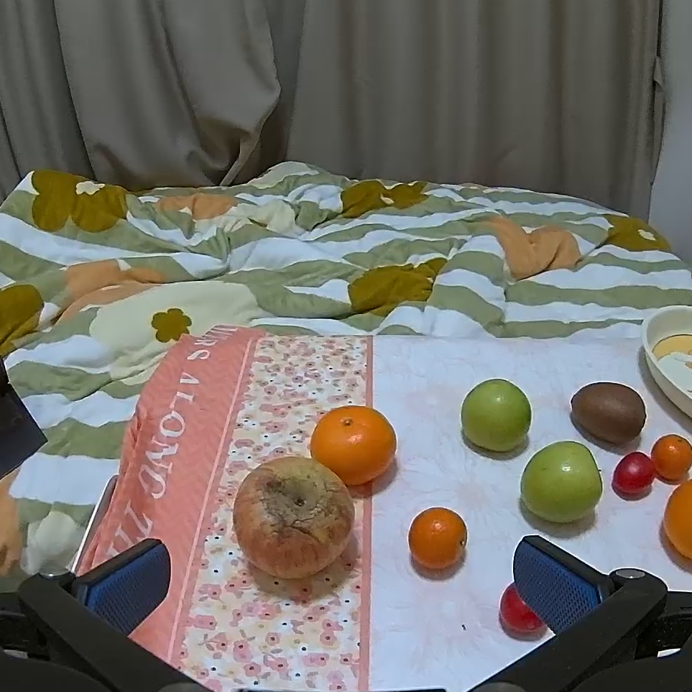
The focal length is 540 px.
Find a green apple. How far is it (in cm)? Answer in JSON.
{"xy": [559, 479], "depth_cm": 32.1}
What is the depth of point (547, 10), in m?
1.060
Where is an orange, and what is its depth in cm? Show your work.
Pixel: (351, 440)
Endpoints: (322, 416), (387, 468)
Apparent size = sqrt((387 - 322)**2 + (468 - 416)**2) = 83 px
Real size ~ 5.6 cm
Distance = focal length * real size / apparent size = 540 * 5.6 / 83 = 36.4 cm
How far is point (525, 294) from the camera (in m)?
0.942
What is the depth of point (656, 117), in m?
1.144
